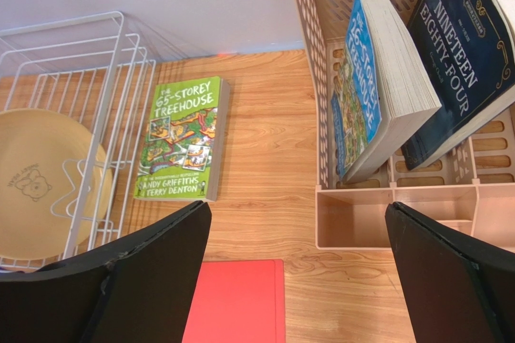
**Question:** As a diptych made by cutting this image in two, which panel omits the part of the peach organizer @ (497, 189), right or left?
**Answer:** Left

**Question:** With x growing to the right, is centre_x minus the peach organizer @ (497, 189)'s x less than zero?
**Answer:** Yes

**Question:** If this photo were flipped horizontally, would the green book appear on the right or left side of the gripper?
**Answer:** Right

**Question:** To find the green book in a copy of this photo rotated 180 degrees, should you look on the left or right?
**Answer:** Right

